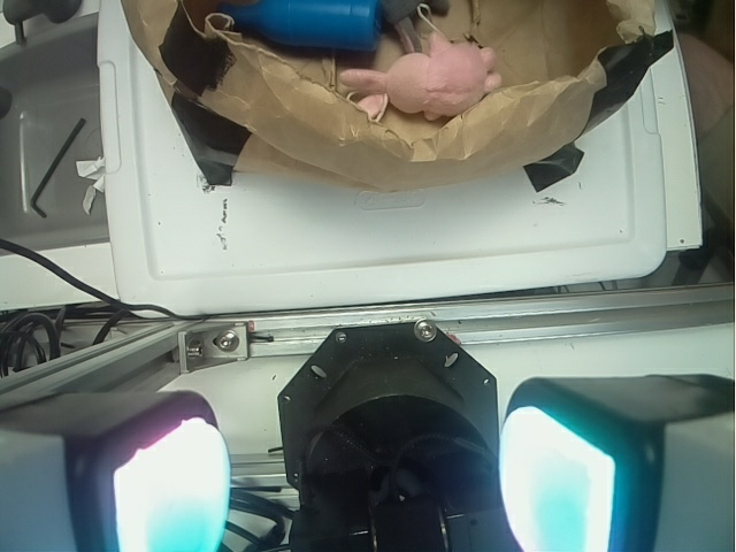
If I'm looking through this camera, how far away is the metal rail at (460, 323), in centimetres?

Roughly 28.1 centimetres from the viewpoint.

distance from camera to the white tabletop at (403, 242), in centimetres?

Maybe 27.9 centimetres.

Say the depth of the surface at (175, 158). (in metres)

0.279 metres, roughly.

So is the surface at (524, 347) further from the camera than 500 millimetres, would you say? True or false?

False.

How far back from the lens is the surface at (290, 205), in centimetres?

The depth is 27.9 centimetres.

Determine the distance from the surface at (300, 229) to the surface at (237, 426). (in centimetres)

Around 16.1 centimetres, point to point.

